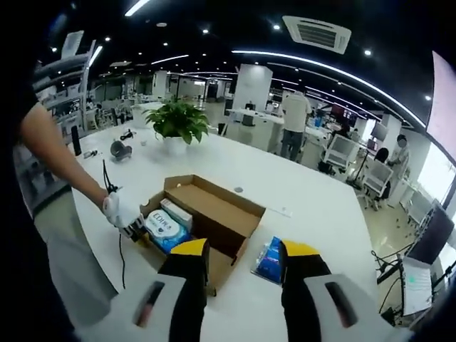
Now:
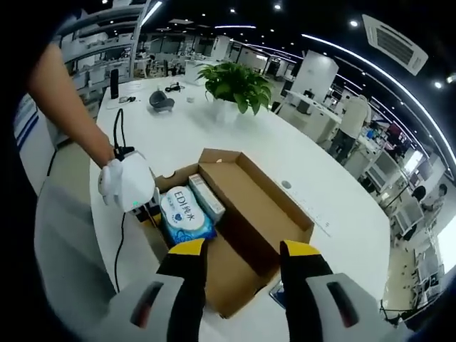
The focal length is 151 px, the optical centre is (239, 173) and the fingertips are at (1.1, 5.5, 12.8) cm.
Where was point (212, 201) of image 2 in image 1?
[181, 213]
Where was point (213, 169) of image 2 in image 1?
[176, 191]
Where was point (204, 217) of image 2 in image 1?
[179, 225]
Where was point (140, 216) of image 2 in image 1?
[133, 237]
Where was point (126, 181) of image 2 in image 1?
[122, 205]
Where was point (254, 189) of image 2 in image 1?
[211, 199]
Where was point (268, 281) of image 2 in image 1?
[238, 260]
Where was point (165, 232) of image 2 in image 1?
[155, 243]
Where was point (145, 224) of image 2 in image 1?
[138, 243]
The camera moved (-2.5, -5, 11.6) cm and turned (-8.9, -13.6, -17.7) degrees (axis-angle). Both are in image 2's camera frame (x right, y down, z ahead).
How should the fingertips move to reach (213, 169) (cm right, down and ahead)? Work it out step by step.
In image 1: (176, 191)
Lens distortion: small
Corrected for the turn = (176, 191) rotated by (8.9, 13.6, 17.7) degrees = (216, 154)
Shift in y = 154 - 169 = -15 px
Pixels from centre = 154 - 173 = -19 px
Depth = (focal length · move down - pixels from centre · move ahead) / shift = (151 · (-5) - (-19) · 11.6) / (-15) = (-755 - (-220.4)) / (-15) = -534.6 / (-15) = 35.6 cm
Right of the camera ≈ -6.3 cm
Down from the camera ≈ -1.1 cm
Offset = (right, down, depth) - fingertips = (-6.3, -1.1, 35.6) - (1.1, 5.5, 12.8) = (-7.4, -6.6, 22.8) cm
If I closed now, would that point be between the fingertips? no
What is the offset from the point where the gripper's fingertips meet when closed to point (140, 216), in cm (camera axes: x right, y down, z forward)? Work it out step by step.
In image 1: (133, 237)
Lens distortion: significant, but it mostly cancels in the depth
Corrected for the turn = (133, 237) rotated by (8.9, 13.6, 17.7) degrees = (173, 181)
Shift in y = 181 - 216 = -35 px
Pixels from centre = 181 - 173 = 8 px
Depth = (focal length · move down - pixels from centre · move ahead) / shift = (151 · (-5) - 8 · 11.6) / (-35) = (-755 - 92.8) / (-35) = -847.8 / (-35) = 24.2 cm
Right of the camera ≈ -19.6 cm
Down from the camera ≈ 8.5 cm
Offset = (right, down, depth) - fingertips = (-19.6, 8.5, 24.2) - (1.1, 5.5, 12.8) = (-20.7, 3.0, 11.4) cm
If I closed now, would that point be between the fingertips? no
